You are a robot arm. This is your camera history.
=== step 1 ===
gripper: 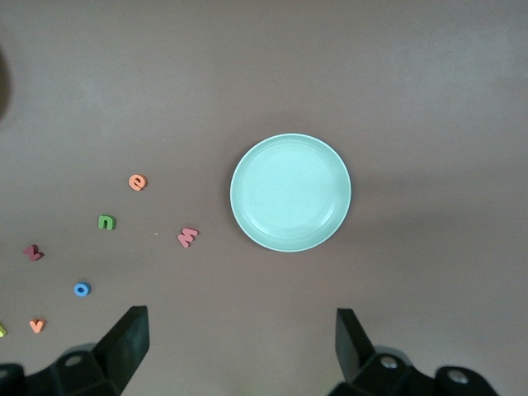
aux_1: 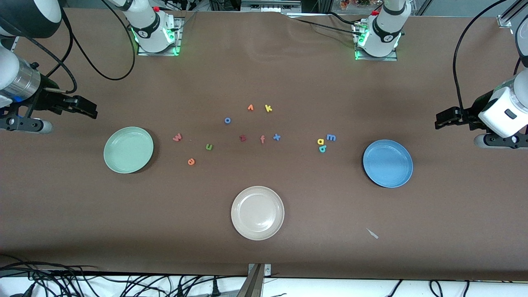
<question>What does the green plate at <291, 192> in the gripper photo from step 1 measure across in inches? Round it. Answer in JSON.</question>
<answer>{"result_in": 8}</answer>
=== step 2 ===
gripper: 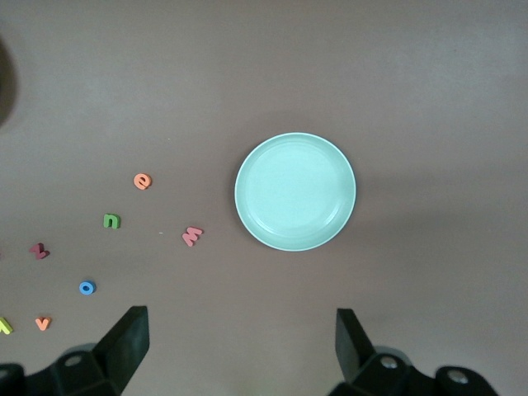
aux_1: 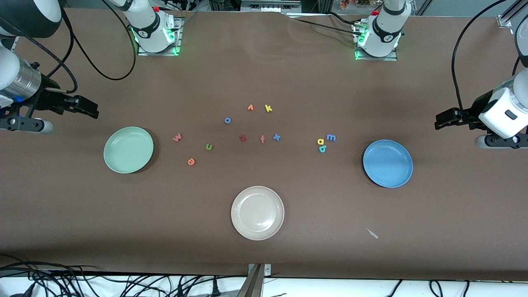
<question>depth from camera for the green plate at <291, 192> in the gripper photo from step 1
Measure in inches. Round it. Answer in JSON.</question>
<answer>{"result_in": 21}</answer>
